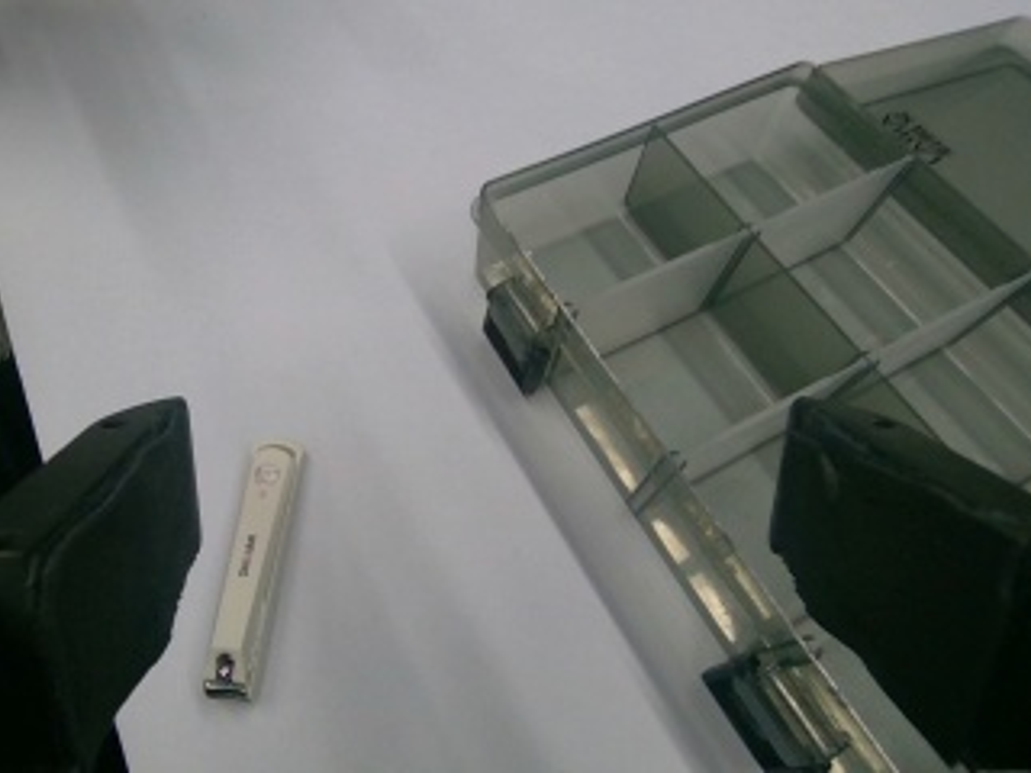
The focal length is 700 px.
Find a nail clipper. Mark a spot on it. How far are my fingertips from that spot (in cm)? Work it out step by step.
Where the fingertips would meet: at (476, 427), depth ≈ 11.2 cm
Nail clipper: at (252, 568), depth ≈ 18.3 cm
Forward = object depth - fingertip depth = 18.3 - 11.2 = 7.1 cm
Right of the fingertips ≈ -5.3 cm
Down from the fingertips ≈ 4.1 cm
Total distance = √(forward² + right² + down²) = √(7.1² + (-5.3)² + 4.1²) = 9.8 cm
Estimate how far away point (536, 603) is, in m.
0.193
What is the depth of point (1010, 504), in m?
0.065
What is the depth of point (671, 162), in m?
0.219
